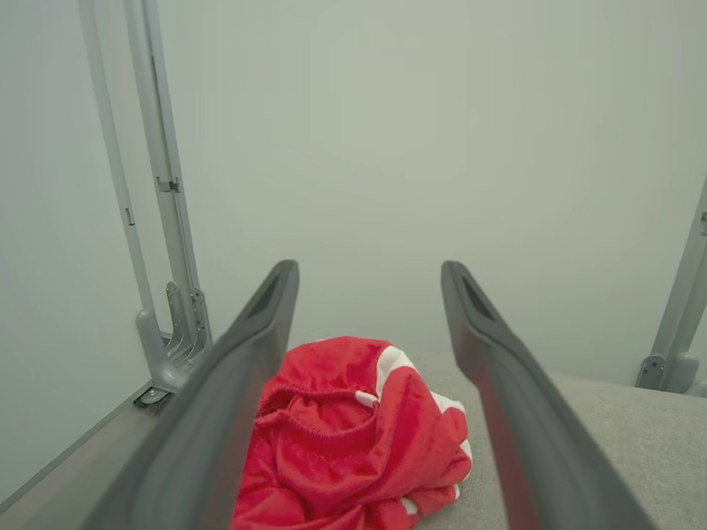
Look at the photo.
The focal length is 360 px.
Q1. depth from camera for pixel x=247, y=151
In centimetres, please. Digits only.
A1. 71.8

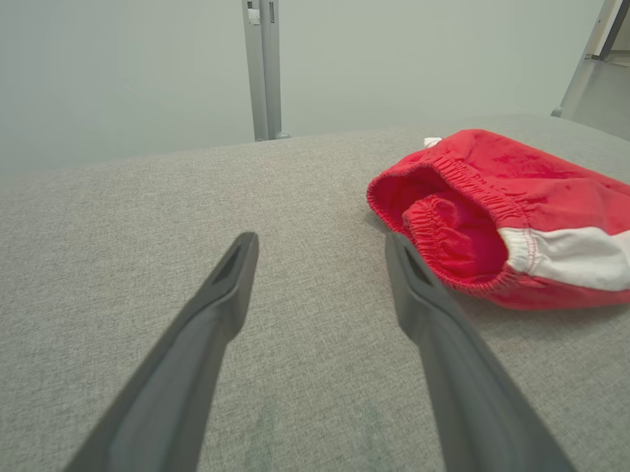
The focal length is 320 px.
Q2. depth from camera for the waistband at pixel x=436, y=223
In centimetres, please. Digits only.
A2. 19.5

